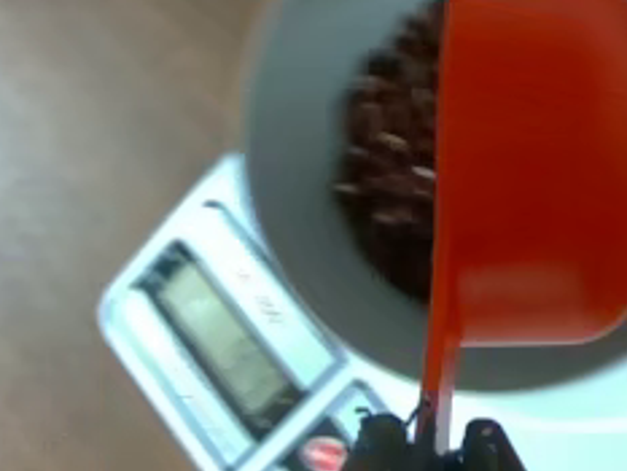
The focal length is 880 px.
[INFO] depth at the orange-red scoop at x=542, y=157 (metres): 0.09
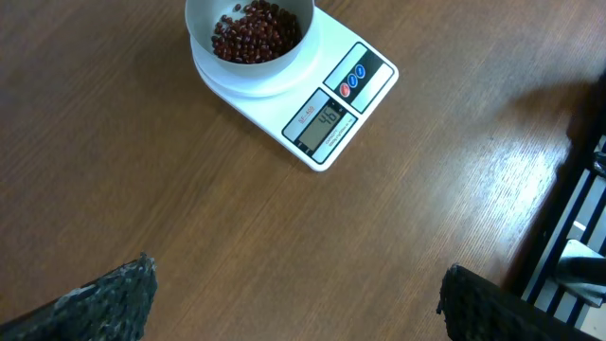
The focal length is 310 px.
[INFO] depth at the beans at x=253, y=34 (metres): 0.32
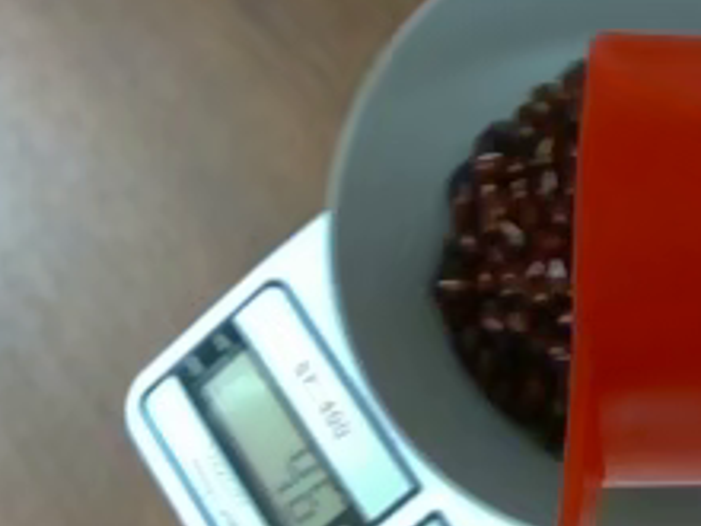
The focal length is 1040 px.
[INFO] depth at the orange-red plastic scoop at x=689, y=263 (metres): 0.09
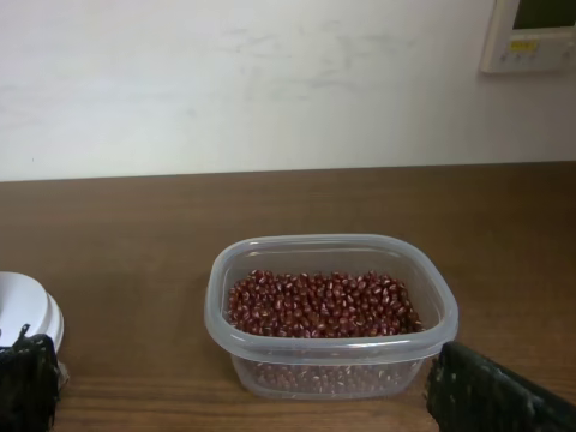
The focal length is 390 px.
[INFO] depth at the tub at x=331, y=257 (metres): 0.32
